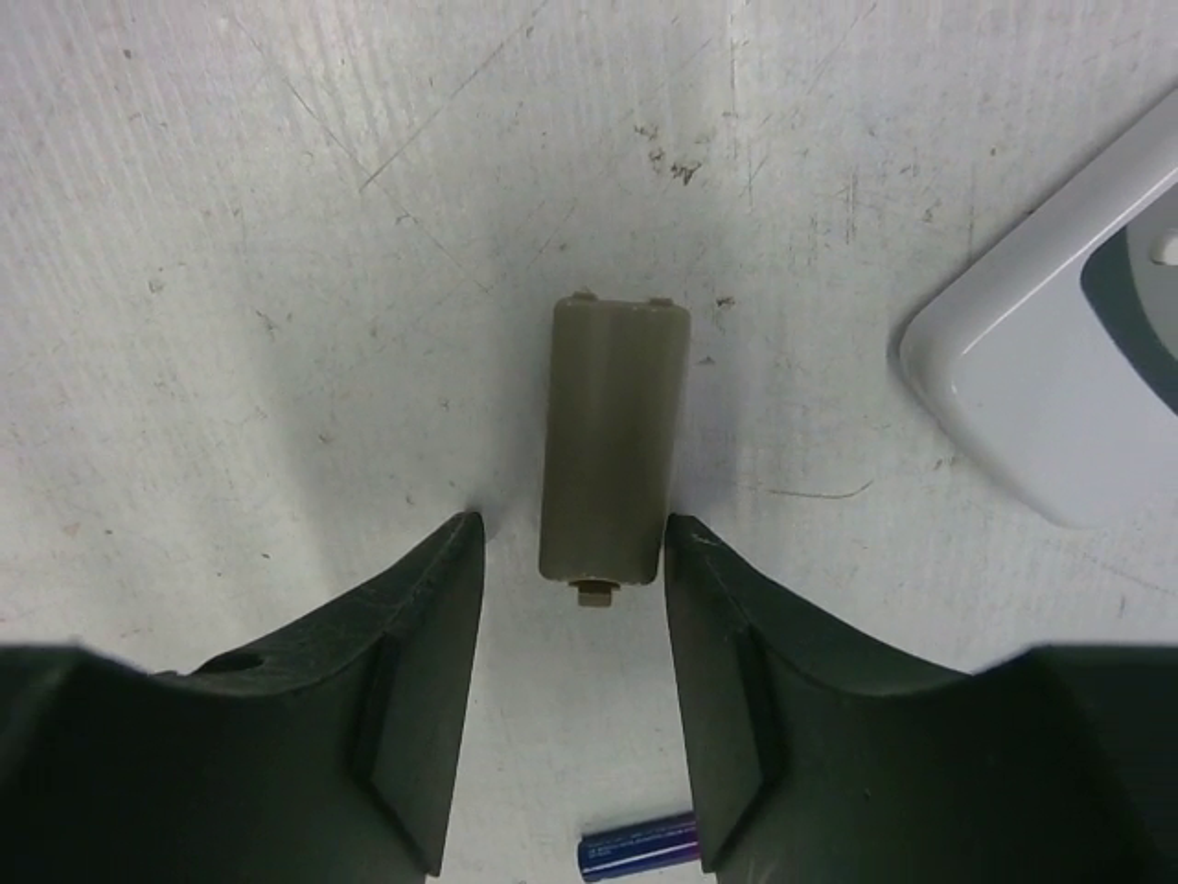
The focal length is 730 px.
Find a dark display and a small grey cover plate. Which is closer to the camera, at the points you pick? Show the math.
Dark display: at (1127, 310), depth: about 11.1 cm
Small grey cover plate: at (613, 442), depth: about 13.3 cm
Comparison: 11.1 < 13.3
Answer: dark display
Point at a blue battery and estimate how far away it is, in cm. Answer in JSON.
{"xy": [639, 848], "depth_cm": 19.0}
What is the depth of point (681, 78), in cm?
11.1
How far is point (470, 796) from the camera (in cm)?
19.0
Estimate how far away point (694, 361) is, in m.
0.13
